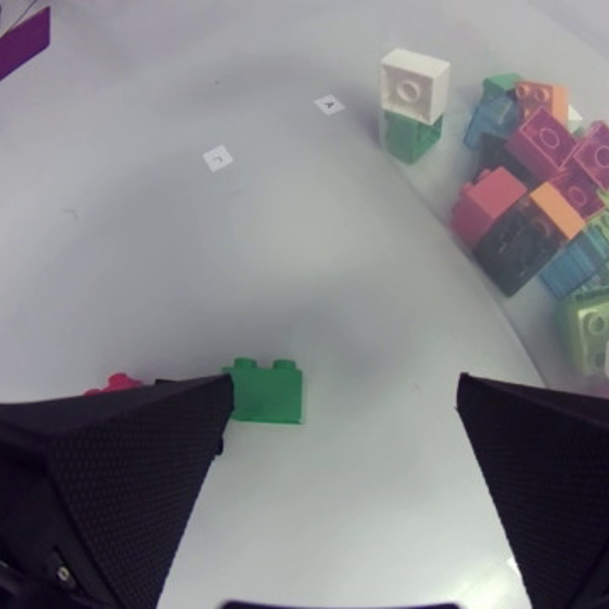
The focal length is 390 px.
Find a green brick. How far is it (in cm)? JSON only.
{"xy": [268, 389], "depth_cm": 13.9}
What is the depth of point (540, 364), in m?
0.175
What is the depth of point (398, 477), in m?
0.155
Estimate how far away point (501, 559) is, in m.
0.138
